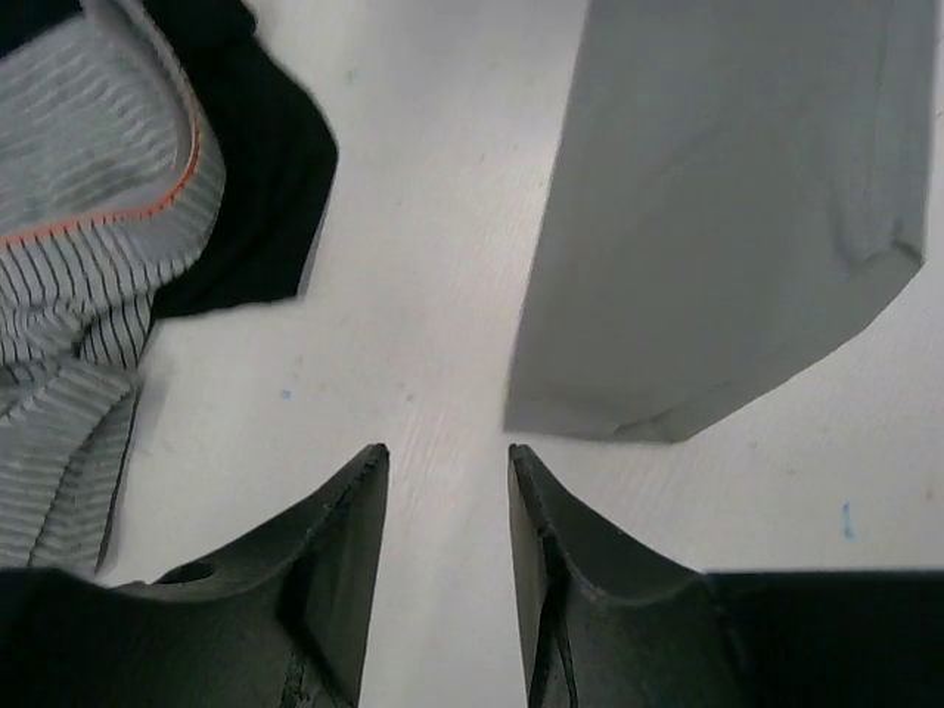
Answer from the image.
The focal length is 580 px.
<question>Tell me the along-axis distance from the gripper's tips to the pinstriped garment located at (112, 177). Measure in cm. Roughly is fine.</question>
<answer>16 cm</answer>
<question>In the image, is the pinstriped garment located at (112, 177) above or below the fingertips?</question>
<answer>above</answer>
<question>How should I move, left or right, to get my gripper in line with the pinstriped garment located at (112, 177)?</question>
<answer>left</answer>
